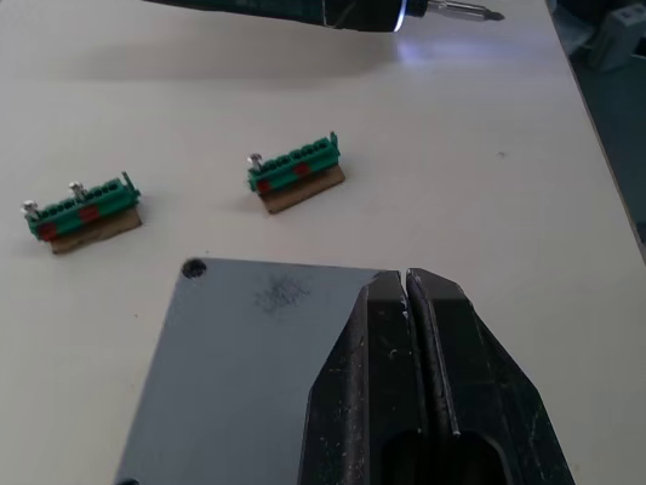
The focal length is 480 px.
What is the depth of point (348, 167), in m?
0.254
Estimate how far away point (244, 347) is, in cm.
14.2
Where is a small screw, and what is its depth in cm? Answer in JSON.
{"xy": [76, 187], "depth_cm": 21.4}
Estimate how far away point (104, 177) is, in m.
0.248
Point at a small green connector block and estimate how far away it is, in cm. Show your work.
Location: (284, 170)
Edges: (248, 184), (337, 148)
Apparent size = √((337 − 248)² + (184 − 148)²) = 96 px
Actual size ≈ 4.8 cm
Depth = focal length × actual size / apparent size = 480 × 4.8 / 96 = 24.0 cm
